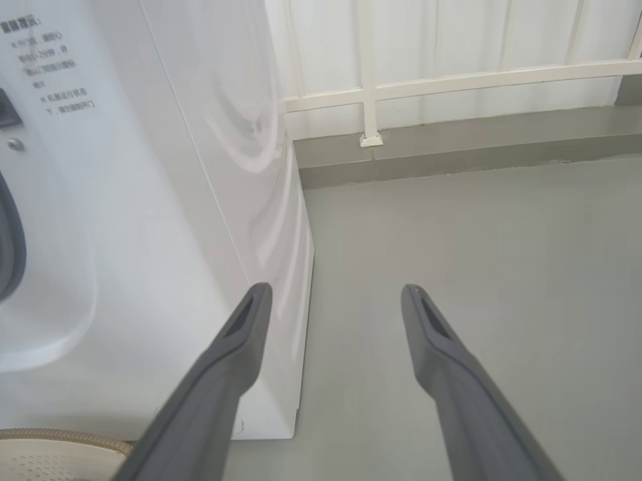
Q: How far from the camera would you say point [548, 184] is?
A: Estimated at 79.8 centimeters.
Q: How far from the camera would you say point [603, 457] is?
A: Estimated at 35.4 centimeters.
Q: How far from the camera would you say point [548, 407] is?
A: Estimated at 41.3 centimeters.
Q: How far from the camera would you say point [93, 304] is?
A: Estimated at 26.8 centimeters.
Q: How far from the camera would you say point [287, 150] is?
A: Estimated at 53.8 centimeters.
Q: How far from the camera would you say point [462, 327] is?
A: Estimated at 53.3 centimeters.
